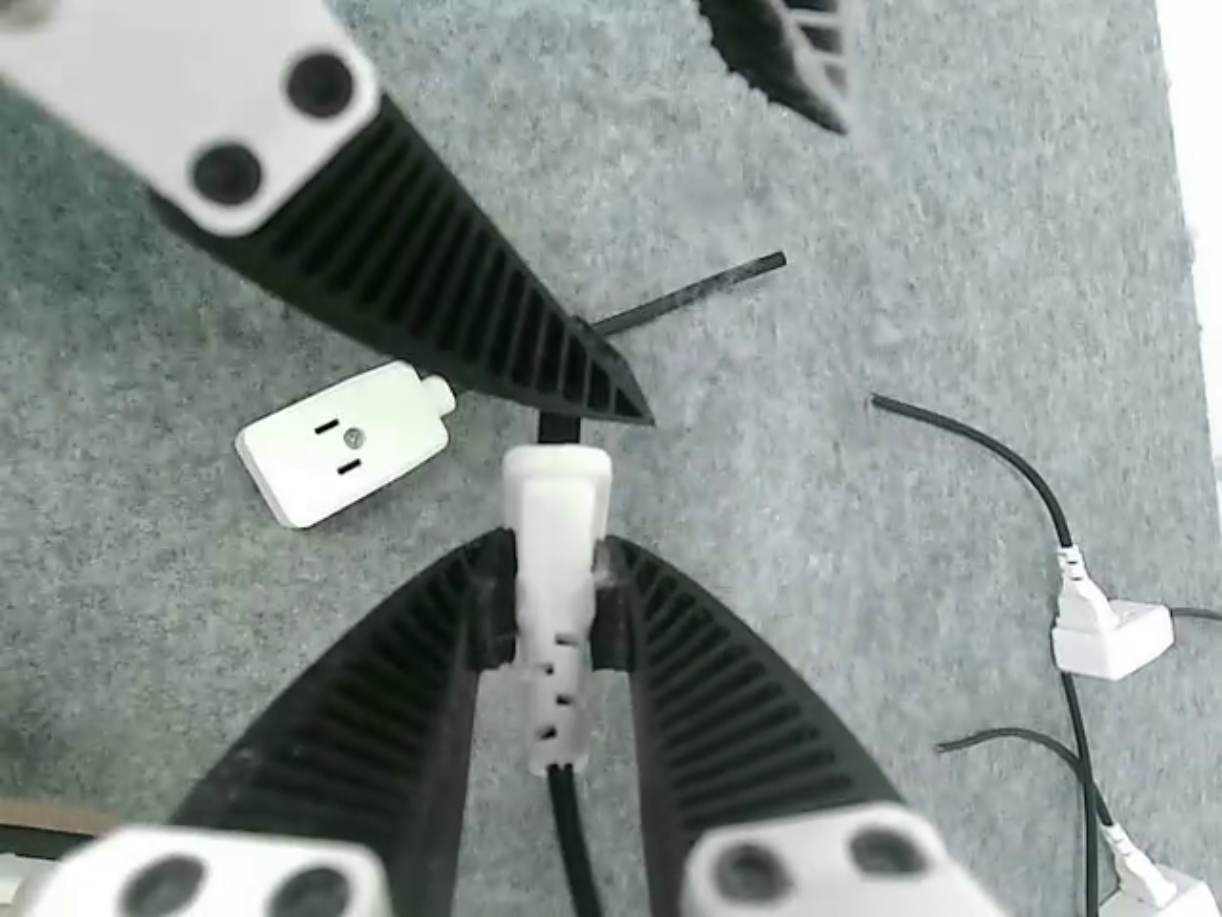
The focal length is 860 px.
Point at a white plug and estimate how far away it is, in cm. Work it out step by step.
Position in the image: (316, 457)
Edges: (327, 388), (377, 487)
Size in pixels = sqrt((377 - 327)^2 + (487 - 388)^2) = 111 px
Physical size: about 2.9 cm
Depth = focal length * physical size / size in pixels = 860 * 2.9 / 111 = 22.5 cm
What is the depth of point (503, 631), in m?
0.120
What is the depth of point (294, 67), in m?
0.072
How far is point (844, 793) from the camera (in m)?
0.084
